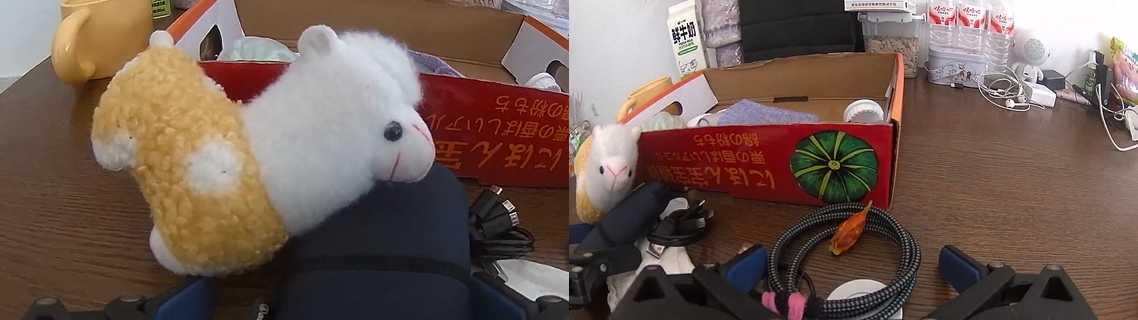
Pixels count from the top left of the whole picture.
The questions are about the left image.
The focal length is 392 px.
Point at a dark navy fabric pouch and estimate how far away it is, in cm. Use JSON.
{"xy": [377, 275], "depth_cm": 12.5}
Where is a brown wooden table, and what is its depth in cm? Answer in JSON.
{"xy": [21, 217], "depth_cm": 16.8}
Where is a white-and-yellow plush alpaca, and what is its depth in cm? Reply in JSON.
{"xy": [262, 155], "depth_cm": 12.7}
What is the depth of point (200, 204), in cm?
12.5
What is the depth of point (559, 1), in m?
0.55
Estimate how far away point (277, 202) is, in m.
0.13
